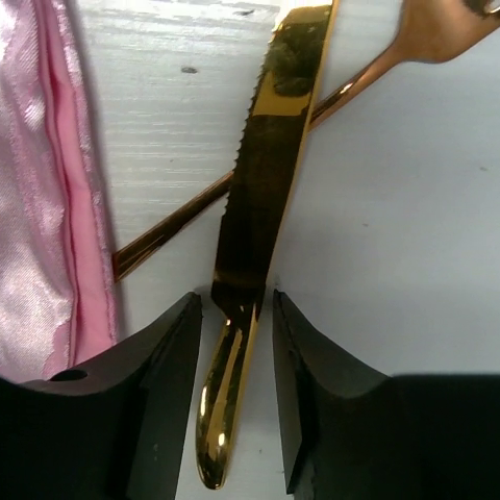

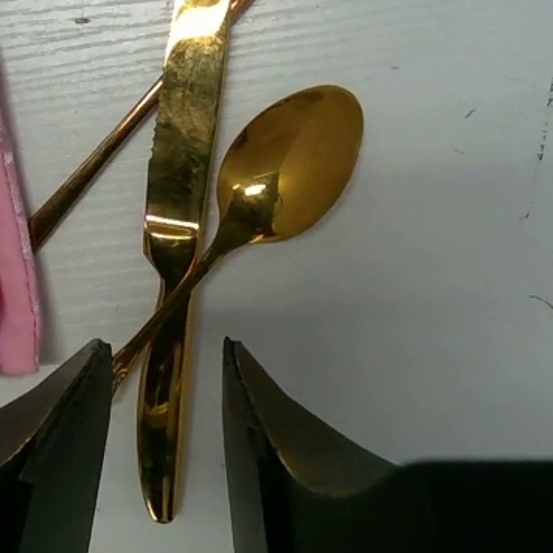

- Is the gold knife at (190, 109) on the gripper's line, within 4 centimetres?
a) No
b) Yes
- b
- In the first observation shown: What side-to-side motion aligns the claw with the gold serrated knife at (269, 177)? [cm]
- Right: 1.1 centimetres
